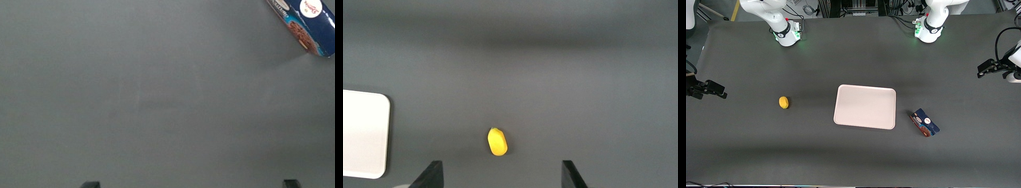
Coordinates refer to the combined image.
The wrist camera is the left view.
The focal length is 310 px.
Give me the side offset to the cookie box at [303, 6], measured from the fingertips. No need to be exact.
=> Right by 15 cm.
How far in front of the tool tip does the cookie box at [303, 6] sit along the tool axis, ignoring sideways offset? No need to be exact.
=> 31 cm.
